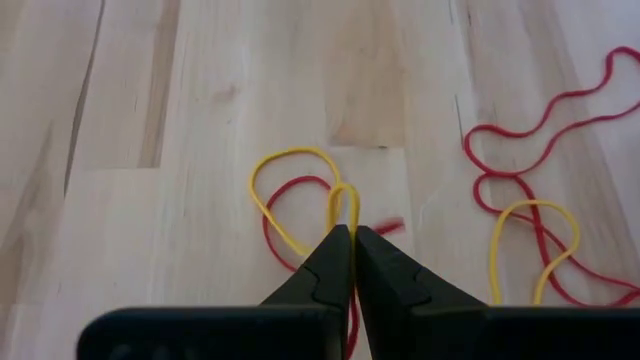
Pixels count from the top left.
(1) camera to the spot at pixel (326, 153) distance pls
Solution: About 17.6 cm.
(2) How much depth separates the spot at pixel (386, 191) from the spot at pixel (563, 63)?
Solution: About 3.4 cm.
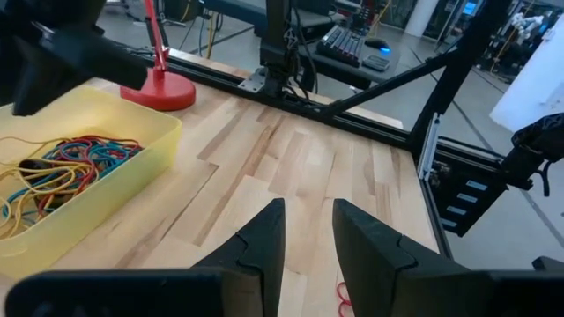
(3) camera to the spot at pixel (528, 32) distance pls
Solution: About 465.5 cm.
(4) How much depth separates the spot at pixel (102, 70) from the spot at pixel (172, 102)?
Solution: About 35.8 cm.
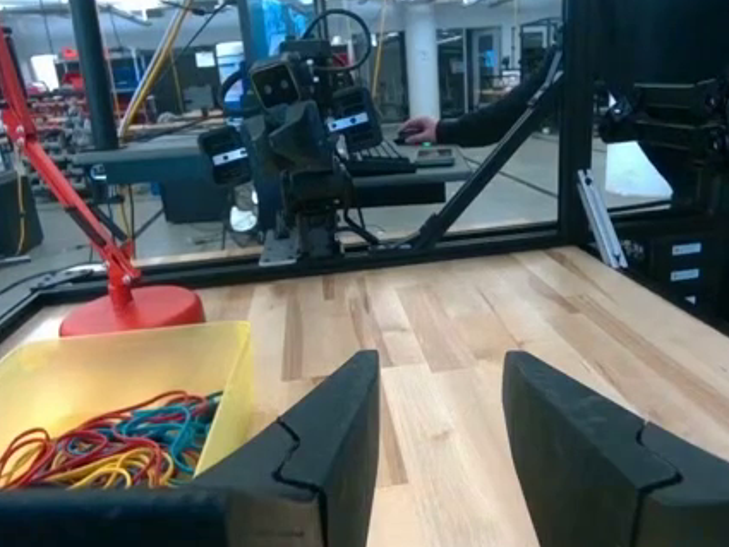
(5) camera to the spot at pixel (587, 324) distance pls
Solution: About 42.4 cm.
